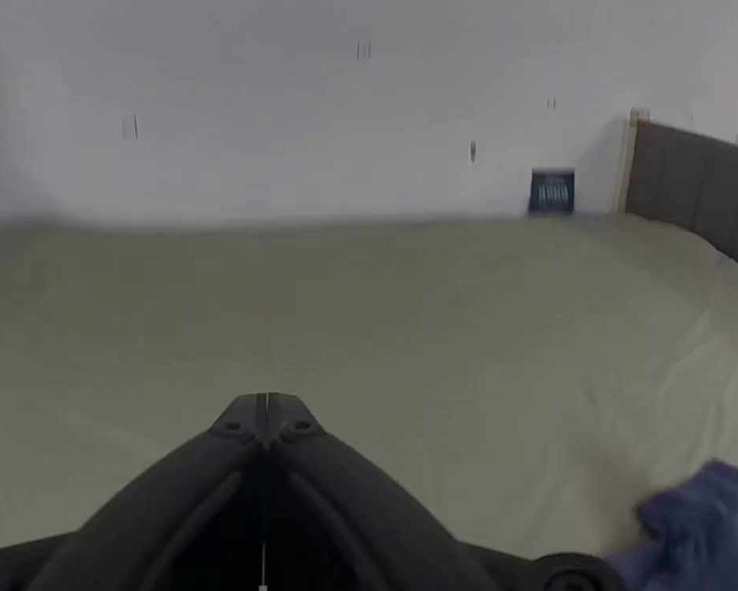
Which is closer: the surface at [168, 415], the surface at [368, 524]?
The surface at [368, 524] is closest.

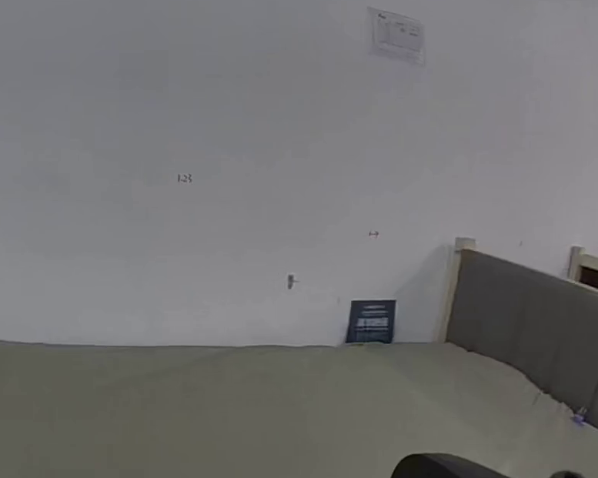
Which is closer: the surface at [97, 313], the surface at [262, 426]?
The surface at [262, 426] is closest.

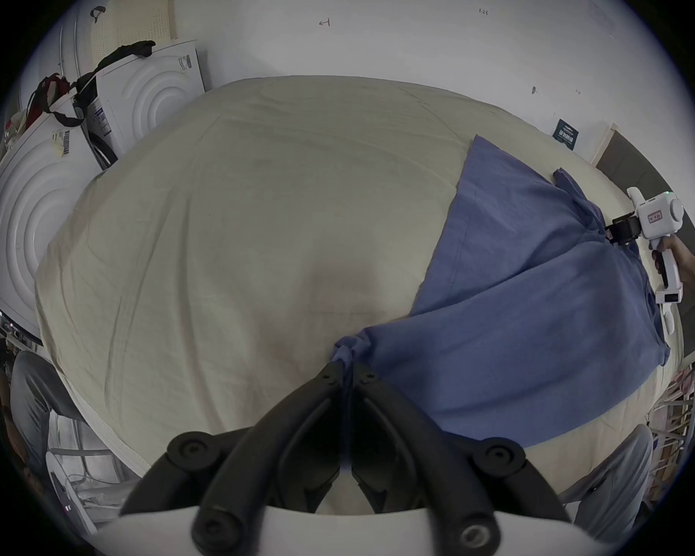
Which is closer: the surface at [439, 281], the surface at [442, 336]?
The surface at [442, 336] is closest.

